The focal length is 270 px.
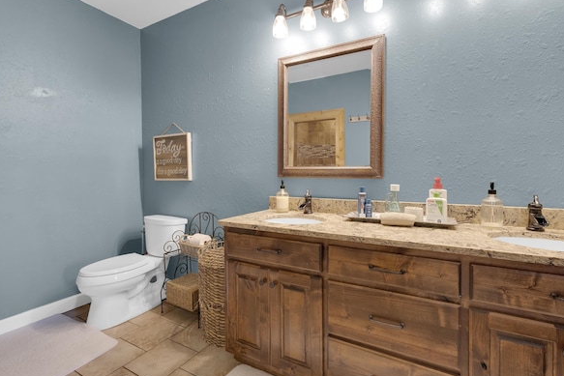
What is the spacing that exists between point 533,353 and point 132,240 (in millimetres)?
2976

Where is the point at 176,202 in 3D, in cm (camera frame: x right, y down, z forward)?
(-99, 14, 255)

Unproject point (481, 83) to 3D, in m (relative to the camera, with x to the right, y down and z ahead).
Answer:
(1.02, -0.54, 1.33)

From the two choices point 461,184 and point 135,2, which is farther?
point 135,2

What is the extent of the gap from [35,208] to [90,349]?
45.2 inches

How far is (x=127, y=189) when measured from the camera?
8.78 feet

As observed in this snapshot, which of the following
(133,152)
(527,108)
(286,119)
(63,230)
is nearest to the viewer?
(527,108)

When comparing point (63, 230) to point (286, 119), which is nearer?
point (286, 119)

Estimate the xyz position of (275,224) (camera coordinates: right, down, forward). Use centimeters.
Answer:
(-3, 18, 133)

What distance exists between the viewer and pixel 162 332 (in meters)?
1.93

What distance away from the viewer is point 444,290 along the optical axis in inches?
37.6

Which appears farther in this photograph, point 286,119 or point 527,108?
point 286,119

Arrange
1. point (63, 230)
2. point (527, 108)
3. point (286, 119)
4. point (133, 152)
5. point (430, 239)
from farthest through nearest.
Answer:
point (133, 152), point (63, 230), point (286, 119), point (527, 108), point (430, 239)

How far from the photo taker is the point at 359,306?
3.68ft

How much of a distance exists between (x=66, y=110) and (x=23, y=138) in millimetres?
369

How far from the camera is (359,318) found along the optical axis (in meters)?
1.12

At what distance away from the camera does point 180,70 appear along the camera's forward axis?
2454mm

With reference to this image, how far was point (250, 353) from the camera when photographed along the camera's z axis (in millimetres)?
1447

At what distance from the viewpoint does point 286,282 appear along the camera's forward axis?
4.27 feet

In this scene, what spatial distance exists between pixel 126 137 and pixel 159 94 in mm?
533

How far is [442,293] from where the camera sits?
3.14 ft

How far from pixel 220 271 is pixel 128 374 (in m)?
0.72

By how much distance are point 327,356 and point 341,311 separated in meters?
0.24
